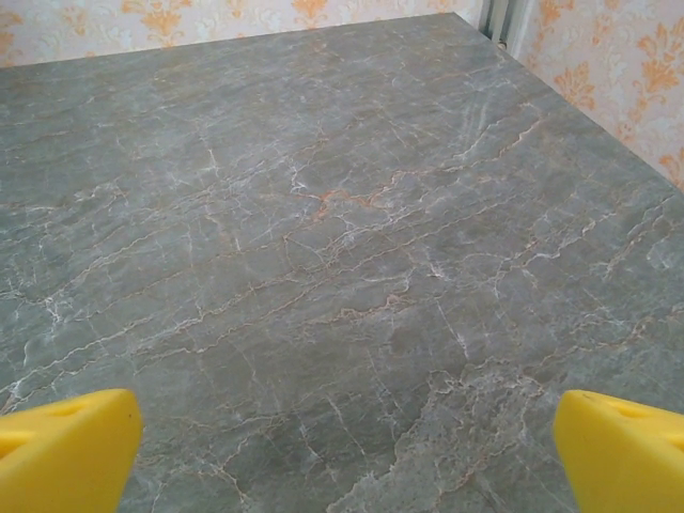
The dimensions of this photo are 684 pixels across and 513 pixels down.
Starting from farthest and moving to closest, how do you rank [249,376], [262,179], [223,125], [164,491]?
[223,125] → [262,179] → [249,376] → [164,491]

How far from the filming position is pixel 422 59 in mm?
375

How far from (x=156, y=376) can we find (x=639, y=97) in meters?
0.39

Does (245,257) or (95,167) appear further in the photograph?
(95,167)

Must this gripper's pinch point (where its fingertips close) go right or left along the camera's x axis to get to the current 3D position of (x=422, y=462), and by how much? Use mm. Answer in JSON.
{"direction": "right", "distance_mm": 28}

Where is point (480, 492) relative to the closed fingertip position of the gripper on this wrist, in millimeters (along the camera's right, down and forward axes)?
(47, 49, 52)

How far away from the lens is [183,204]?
9.76 inches

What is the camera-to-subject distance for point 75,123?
311 millimetres

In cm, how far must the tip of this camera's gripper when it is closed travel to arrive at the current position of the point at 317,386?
8.2

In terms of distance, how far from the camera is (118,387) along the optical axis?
0.17m

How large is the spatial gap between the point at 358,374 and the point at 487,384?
53mm

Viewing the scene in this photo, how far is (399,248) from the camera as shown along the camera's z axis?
0.729ft

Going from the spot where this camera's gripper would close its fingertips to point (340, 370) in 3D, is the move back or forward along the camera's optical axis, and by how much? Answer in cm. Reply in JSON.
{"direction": "forward", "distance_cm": 8.3}

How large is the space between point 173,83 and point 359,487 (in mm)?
339

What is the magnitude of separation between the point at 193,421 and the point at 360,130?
215 millimetres

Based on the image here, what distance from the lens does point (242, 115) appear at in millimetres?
314

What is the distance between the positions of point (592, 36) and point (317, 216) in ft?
1.01

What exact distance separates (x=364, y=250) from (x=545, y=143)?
160 millimetres

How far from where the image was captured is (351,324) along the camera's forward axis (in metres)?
0.19

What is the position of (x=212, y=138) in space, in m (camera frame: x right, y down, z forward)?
(-0.095, -0.081, 0.295)

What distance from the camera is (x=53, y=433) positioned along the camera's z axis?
69 millimetres

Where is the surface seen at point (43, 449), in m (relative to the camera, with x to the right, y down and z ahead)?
(-0.048, 0.031, 0.065)

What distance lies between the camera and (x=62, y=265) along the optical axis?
218 millimetres

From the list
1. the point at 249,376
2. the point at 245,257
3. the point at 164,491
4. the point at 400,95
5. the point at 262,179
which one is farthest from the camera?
the point at 400,95

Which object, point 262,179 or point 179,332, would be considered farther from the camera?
point 262,179

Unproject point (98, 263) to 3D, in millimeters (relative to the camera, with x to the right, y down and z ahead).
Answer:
(-130, 5, 218)

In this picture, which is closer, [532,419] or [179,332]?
[532,419]
